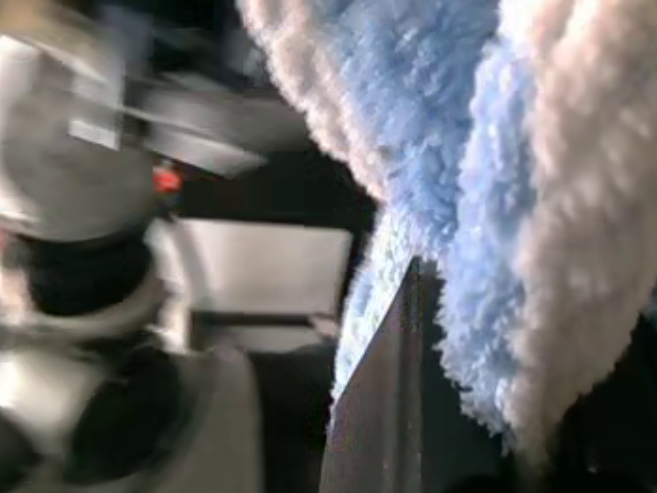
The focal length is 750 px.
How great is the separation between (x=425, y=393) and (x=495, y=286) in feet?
0.04

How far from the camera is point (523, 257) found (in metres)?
0.06

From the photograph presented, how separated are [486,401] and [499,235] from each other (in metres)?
0.01

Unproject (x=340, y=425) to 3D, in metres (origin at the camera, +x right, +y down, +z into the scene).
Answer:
(0.001, 0.016, 0.067)

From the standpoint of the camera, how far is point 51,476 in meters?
0.34

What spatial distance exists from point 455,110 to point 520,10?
0.01 meters

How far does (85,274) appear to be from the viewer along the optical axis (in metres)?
0.32

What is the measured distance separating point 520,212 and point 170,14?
0.391ft

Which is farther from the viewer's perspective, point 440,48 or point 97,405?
point 97,405

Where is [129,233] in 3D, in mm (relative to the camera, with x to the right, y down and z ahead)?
(-79, -6, 311)

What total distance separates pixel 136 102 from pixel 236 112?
0.02 m

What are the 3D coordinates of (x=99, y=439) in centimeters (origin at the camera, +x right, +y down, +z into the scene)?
(-10.2, 8.6, 35.5)

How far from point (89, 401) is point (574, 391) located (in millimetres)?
322

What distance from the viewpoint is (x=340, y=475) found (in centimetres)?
6.5

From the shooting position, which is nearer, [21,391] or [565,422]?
[565,422]

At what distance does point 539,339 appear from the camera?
6.1 cm

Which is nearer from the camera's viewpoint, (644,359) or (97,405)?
(644,359)

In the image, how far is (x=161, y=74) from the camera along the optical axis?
16.0 cm

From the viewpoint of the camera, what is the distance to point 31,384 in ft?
1.15

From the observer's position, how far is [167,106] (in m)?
0.16

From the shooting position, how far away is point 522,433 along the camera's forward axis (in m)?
0.06
